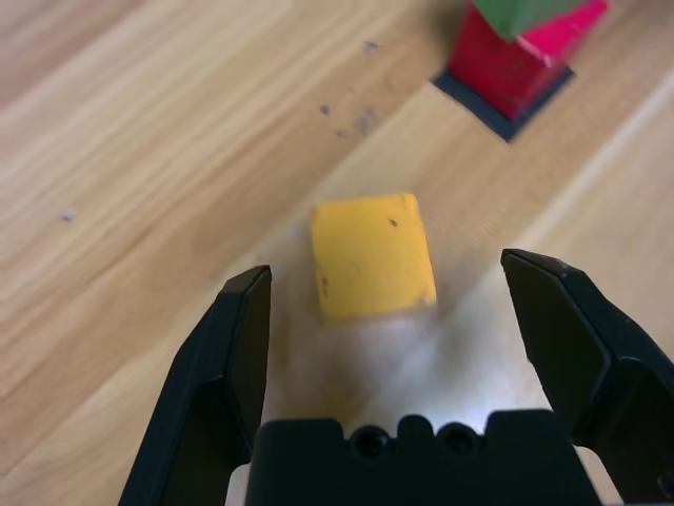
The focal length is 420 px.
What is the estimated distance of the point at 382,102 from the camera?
19.7 centimetres

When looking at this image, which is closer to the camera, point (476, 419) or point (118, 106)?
point (476, 419)

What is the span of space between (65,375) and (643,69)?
292 millimetres

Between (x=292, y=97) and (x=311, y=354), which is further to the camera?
(x=292, y=97)

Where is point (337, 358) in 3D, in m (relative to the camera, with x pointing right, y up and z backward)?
(0.000, -0.039, -0.160)

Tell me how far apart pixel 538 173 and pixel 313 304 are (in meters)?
0.117

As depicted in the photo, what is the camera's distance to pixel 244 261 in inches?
6.70

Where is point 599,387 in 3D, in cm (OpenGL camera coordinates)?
(4.8, -2.4, -7.6)

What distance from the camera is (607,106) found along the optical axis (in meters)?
0.197

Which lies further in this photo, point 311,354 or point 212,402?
point 311,354

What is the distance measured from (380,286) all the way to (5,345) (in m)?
0.145

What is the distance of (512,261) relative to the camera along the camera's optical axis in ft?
0.382

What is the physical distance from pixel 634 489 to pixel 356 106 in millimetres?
171

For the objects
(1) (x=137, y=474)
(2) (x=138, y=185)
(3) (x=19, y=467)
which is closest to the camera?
(1) (x=137, y=474)

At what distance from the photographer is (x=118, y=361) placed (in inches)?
6.19

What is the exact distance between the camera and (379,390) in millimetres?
156

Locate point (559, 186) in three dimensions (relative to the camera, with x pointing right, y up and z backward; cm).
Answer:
(10.0, 3.2, -18.5)

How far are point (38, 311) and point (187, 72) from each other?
12.6 centimetres

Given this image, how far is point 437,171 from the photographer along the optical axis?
18.7 cm

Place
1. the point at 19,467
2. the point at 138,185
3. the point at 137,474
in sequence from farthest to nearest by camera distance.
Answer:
the point at 138,185, the point at 19,467, the point at 137,474

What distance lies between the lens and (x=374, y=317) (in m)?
0.164

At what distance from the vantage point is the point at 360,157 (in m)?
0.187
